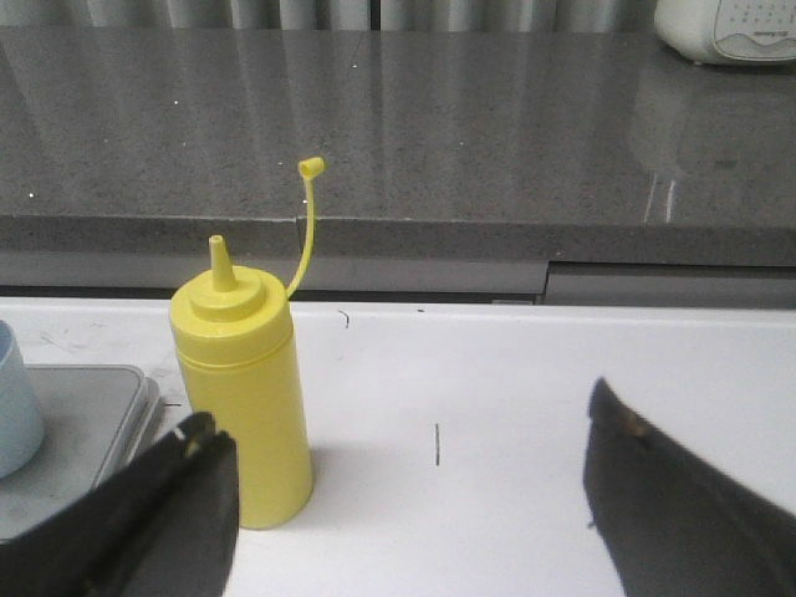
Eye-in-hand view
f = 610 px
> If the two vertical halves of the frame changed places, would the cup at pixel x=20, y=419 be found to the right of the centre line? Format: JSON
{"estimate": "yes"}
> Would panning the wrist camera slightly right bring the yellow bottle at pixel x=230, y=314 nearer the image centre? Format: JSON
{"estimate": "no"}
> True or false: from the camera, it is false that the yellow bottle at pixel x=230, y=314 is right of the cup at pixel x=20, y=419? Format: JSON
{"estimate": "false"}
